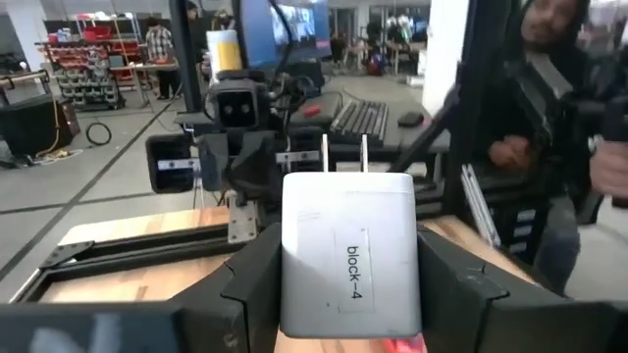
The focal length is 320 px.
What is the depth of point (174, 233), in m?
0.584
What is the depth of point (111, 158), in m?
3.316
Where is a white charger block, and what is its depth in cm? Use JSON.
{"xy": [349, 255], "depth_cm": 8.5}
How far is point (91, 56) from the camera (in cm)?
413.2
